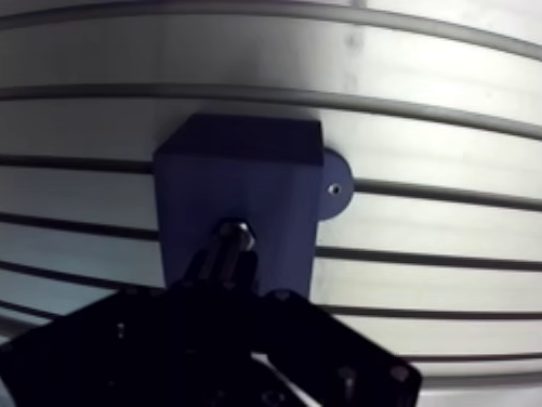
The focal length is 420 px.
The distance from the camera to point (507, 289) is 27.2 centimetres.
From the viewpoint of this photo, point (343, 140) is 23.6 centimetres away.
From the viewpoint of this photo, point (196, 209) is 18.4 centimetres away.
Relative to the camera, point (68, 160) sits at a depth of 26.7 centimetres.
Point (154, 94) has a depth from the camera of 24.0 centimetres.
